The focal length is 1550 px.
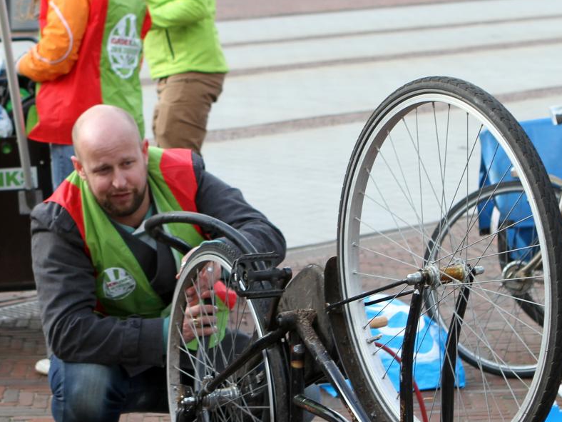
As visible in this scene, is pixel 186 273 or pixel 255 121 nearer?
pixel 186 273

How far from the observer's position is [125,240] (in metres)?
4.02

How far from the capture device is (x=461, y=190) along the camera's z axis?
4.89 metres

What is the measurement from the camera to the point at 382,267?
425cm

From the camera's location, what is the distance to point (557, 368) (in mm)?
2599

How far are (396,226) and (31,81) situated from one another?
258 centimetres

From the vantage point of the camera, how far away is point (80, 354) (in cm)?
389

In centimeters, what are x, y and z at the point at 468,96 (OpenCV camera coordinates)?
(33, -20, 277)

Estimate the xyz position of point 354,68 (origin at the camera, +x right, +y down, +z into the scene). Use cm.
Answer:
(69, -132, 1446)

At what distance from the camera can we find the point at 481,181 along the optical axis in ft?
16.7

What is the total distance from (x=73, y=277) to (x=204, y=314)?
0.41 metres

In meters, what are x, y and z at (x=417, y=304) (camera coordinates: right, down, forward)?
(0.25, 0.17, 2.90)

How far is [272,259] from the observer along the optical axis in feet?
11.2

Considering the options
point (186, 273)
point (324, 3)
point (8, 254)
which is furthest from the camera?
point (324, 3)

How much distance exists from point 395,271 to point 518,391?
79cm

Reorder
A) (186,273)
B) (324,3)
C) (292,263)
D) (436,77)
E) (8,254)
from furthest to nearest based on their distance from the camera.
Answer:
1. (324,3)
2. (292,263)
3. (8,254)
4. (186,273)
5. (436,77)

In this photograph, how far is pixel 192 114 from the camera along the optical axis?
6.90 m

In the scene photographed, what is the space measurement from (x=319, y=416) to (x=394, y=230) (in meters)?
1.50

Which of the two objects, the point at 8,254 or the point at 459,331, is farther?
the point at 8,254

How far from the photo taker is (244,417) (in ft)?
11.9

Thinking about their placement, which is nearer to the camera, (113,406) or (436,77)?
(436,77)

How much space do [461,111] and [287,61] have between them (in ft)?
41.2

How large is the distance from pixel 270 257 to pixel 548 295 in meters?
0.89
